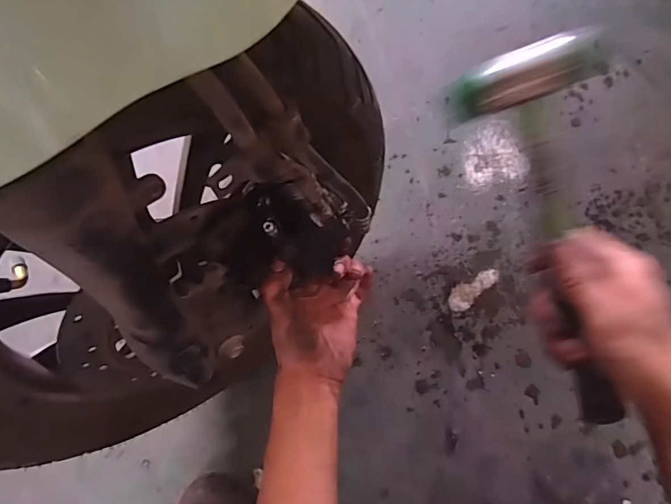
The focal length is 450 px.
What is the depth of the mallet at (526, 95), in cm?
32.0
